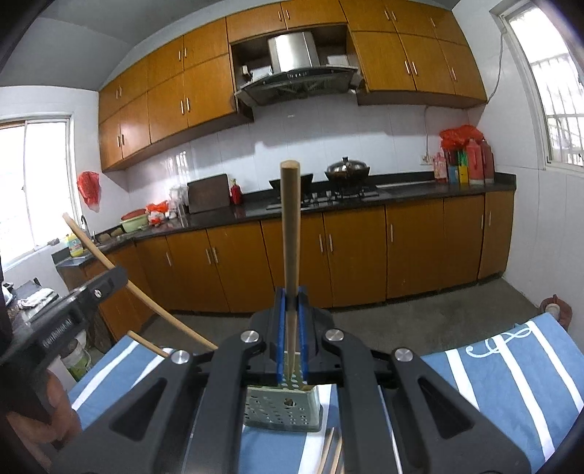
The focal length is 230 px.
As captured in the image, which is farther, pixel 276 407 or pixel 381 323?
pixel 381 323

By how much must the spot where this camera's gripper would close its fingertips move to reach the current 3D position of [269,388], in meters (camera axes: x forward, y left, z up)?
(0.088, 0.026, -0.138)

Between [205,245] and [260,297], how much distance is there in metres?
0.527

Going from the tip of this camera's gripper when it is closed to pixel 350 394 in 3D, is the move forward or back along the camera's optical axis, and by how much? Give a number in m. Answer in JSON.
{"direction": "back", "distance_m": 0.080}

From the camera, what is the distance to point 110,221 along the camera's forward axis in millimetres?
1812

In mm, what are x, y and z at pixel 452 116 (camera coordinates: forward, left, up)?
(1438, -1490, 1123)

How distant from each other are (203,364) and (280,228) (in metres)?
1.312

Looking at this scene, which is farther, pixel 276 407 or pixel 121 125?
pixel 121 125

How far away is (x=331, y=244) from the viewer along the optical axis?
4.482 ft

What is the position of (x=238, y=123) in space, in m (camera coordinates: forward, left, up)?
(1.682, 0.438, 0.963)

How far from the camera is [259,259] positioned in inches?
57.13

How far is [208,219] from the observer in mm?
1560

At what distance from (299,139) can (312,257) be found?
0.988m

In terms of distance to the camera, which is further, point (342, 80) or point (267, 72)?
point (267, 72)

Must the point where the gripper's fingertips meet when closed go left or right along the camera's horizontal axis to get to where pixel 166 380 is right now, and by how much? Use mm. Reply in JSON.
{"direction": "left", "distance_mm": 40}

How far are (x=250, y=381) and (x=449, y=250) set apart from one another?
5.357ft

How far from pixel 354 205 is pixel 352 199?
0.086 m

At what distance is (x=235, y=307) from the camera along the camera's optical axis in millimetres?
1609

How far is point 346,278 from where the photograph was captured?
1.425 meters

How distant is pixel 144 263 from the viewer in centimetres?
160.9

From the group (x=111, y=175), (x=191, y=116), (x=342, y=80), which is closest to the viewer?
(x=342, y=80)

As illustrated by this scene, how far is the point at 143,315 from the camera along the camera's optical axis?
153.6cm

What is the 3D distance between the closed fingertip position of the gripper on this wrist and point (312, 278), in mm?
1353

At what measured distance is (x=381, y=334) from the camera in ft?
3.949

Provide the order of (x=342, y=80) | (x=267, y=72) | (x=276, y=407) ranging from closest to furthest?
(x=276, y=407), (x=342, y=80), (x=267, y=72)

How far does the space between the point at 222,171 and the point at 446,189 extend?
1810mm

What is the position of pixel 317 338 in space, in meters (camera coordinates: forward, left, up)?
(0.080, -0.010, -0.039)
